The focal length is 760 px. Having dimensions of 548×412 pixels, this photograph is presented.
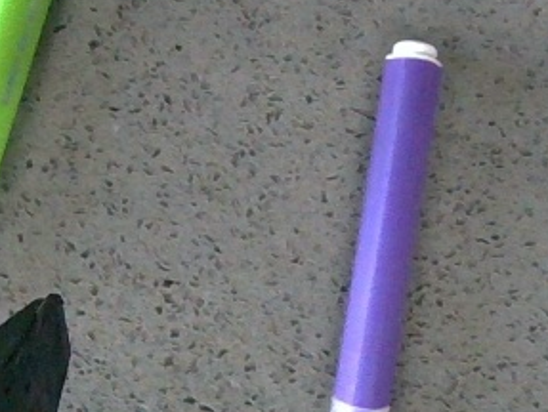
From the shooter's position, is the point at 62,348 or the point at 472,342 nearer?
the point at 62,348

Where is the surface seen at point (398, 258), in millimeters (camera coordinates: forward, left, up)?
(200, -33, -14)

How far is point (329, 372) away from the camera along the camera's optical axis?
20.5 centimetres

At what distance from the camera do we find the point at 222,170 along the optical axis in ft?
0.685

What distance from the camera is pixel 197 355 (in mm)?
207

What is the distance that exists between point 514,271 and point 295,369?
0.213 feet

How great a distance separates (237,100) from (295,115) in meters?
0.016

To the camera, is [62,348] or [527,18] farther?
[527,18]

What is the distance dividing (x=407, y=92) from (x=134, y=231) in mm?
82

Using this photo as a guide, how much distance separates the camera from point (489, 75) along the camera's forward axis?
0.209 metres

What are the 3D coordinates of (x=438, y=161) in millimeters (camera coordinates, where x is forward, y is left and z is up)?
(208, -45, 12)

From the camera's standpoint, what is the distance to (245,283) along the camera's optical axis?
0.680ft

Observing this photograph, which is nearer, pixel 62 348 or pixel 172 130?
pixel 62 348

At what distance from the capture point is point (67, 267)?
0.208 m

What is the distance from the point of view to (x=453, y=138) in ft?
0.683

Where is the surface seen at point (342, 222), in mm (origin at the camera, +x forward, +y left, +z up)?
(207, -19, -4)

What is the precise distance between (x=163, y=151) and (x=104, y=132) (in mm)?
17

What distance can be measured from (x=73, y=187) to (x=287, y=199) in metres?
0.058

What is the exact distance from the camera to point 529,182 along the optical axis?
0.207 m

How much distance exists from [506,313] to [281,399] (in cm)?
6.5

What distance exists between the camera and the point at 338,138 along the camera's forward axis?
0.684ft
